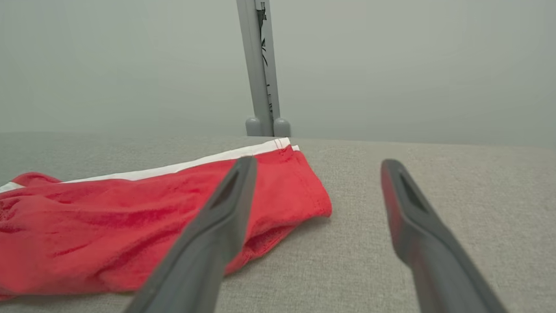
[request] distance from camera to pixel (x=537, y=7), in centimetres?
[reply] 48.4
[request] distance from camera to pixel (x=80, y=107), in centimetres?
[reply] 87.9
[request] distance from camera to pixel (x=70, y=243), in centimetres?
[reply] 25.1
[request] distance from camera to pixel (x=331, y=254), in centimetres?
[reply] 25.9
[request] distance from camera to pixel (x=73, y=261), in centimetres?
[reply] 23.9
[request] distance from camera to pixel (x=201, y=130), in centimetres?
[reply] 82.2
